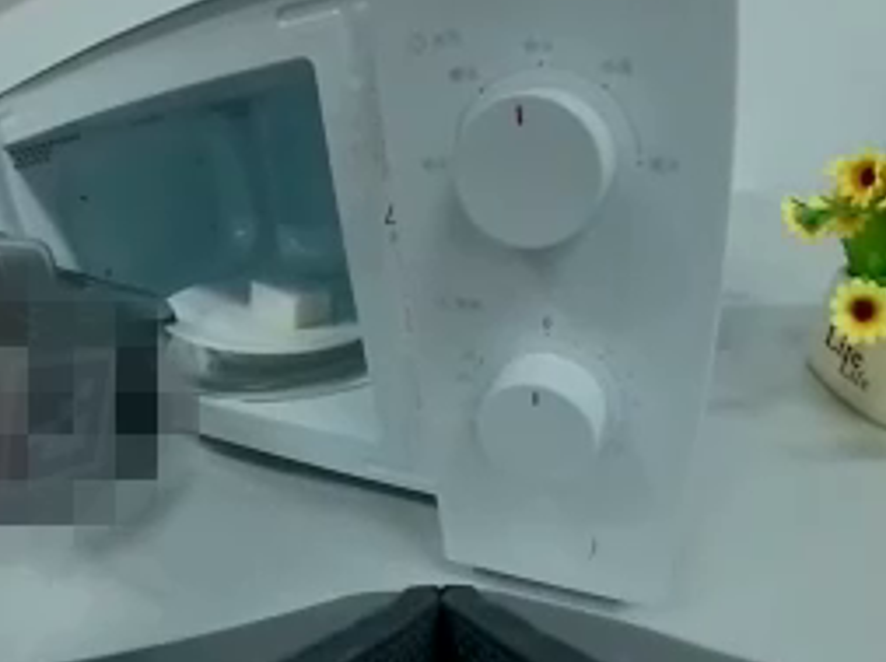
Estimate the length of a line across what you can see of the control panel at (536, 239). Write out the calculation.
Real span ≈ 9.1 cm
Endpoints: (399, 249), (724, 227)
Span in the image = √((724 - 399)² + (249 - 227)²) = 326 px
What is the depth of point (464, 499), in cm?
20.1
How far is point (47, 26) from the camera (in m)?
0.929
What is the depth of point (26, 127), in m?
0.270
